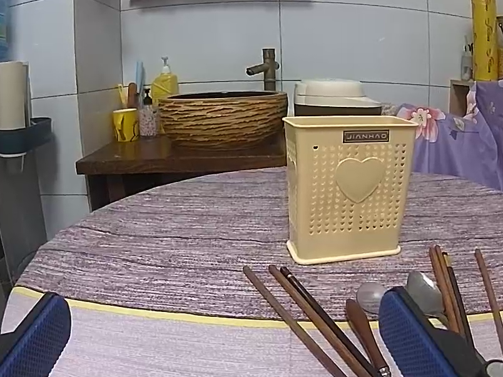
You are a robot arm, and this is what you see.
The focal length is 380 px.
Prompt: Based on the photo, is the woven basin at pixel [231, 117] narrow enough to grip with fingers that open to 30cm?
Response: Yes.

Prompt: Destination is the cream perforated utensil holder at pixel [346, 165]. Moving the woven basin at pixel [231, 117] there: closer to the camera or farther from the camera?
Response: Closer.

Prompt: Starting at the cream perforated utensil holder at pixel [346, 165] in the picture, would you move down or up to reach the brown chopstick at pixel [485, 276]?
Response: Down.

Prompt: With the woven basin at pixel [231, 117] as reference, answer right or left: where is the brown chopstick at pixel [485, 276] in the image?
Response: Right.

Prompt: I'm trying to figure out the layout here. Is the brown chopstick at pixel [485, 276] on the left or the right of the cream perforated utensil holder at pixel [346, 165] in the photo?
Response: Right.

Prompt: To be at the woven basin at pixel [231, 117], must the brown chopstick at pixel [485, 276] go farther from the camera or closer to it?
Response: Farther.

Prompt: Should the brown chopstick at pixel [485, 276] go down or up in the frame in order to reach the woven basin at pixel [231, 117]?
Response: Up.

